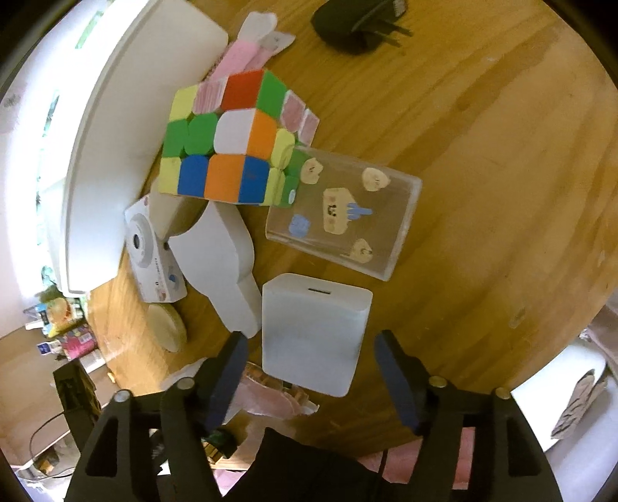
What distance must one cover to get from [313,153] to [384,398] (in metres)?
0.153

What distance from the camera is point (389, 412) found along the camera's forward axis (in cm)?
14.2

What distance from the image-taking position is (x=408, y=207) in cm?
9.3

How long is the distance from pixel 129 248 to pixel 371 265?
0.201 meters

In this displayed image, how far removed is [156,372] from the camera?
25.1 cm

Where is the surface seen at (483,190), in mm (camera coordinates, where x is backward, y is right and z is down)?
(-93, 87, -42)

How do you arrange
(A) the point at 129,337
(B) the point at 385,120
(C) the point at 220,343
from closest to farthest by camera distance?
(B) the point at 385,120 < (C) the point at 220,343 < (A) the point at 129,337

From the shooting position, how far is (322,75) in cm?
10.4

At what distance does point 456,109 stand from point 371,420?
0.681 feet

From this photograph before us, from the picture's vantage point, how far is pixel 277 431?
188 mm

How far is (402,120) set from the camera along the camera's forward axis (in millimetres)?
98

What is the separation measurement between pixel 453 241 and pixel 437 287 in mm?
26

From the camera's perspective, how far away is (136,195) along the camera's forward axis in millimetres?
155

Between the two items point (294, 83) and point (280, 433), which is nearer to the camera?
point (294, 83)

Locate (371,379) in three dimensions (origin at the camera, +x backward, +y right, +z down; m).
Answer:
(-0.140, 0.038, 0.069)

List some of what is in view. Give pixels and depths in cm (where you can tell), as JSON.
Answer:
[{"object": "black plug", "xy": [359, 30]}, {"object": "white charger block", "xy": [313, 331], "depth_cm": 10.9}, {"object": "clear sticker-covered case", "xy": [343, 212]}, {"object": "colour cube", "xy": [231, 146]}, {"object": "white bin", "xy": [115, 154]}]

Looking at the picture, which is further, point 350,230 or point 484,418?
point 350,230

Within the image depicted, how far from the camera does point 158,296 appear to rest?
166 millimetres
